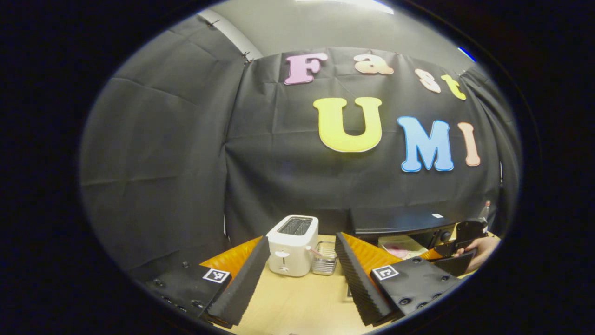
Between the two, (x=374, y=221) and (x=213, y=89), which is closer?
(x=374, y=221)

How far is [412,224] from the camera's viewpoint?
30.3cm

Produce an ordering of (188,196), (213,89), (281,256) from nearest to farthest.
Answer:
1. (281,256)
2. (188,196)
3. (213,89)

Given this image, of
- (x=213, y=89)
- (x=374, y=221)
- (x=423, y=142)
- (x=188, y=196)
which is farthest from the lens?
(x=213, y=89)

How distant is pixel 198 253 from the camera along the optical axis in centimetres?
45.0

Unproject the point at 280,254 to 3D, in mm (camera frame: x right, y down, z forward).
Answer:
(-45, 248, 328)

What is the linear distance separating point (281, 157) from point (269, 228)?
427 mm

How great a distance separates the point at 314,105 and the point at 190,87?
0.68 m

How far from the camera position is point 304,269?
0.35 meters

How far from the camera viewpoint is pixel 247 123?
2.545 feet

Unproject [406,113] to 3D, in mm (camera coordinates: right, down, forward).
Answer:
(581, -340, 576)

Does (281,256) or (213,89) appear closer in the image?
(281,256)

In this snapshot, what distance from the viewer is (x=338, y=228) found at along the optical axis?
2.138ft

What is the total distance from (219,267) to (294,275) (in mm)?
392

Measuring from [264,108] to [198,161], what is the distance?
19.67 inches

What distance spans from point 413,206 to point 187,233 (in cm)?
93.7

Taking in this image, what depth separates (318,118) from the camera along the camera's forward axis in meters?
0.70

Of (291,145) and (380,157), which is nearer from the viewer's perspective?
(380,157)

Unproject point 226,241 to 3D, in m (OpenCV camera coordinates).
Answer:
(-0.394, 0.451, 0.670)

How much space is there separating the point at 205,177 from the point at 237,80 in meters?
0.84

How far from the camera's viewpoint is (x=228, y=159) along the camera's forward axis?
29.24 inches

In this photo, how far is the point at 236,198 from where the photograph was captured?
0.74 m

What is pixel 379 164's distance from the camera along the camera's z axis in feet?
1.98
